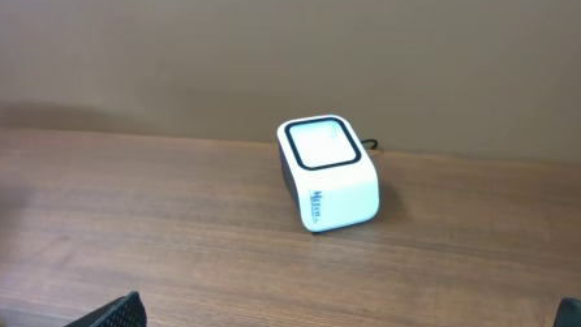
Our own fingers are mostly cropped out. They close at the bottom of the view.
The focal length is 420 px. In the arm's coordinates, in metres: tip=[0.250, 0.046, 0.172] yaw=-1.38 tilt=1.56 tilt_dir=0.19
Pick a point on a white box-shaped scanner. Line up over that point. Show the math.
White box-shaped scanner: at (328, 170)
Spot straight below the gripper: below the image
Offset right in the image ≈ -0.025 m
Offset up in the image ≈ 0.328 m
Image right, in the arm's axes = (cos(yaw), sin(yaw)) = (cos(-1.38), sin(-1.38)) = (0.190, -0.982)
Image up, in the arm's axes = (-sin(yaw), cos(yaw)) = (0.982, 0.190)
Move = offset right × image right + offset up × image up = -0.025 × (0.190, -0.982) + 0.328 × (0.982, 0.190) = (0.317, 0.087) m
New position = tip + move = (0.250, 0.046) + (0.317, 0.087) = (0.567, 0.133) m
Length of the move = √(0.317² + 0.087²) = 0.329 m
Lined up before the move (within 0.02 m)? 0.329 ≥ 0.02, so no
